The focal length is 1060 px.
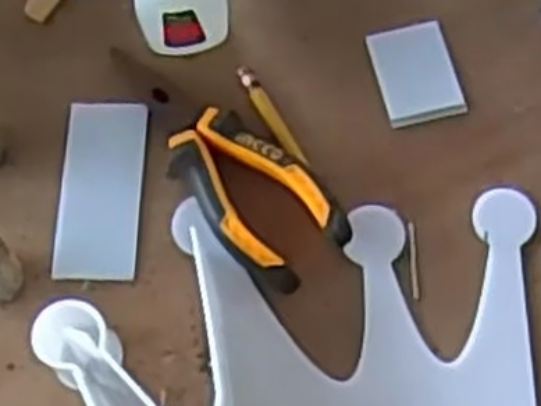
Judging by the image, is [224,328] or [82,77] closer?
[224,328]

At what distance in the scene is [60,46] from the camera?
560mm

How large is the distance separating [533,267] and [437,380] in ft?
0.230

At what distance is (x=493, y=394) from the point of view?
47.5 centimetres

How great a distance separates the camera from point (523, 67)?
1.770ft

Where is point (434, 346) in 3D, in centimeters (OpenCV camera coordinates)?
(7.5, 6.6, 48.7)

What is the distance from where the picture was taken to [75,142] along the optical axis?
21.11 inches

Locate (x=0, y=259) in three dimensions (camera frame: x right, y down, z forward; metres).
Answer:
(-0.119, 0.025, 0.477)

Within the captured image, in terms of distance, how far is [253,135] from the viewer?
0.521 m

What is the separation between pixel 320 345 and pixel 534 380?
0.097 meters

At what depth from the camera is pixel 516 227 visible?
50.2 centimetres

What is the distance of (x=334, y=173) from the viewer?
0.522m

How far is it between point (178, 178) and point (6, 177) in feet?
0.287

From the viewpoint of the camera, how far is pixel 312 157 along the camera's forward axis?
52.6 cm

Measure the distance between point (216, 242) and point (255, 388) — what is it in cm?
7.1

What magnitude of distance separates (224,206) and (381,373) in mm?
105

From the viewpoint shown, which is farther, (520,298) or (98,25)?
(98,25)

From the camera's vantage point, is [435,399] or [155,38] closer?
[435,399]

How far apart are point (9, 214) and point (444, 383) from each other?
0.731ft

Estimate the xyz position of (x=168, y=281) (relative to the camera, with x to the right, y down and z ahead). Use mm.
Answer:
(-48, 37, 510)

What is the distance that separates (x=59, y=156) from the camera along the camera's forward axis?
1.757 feet
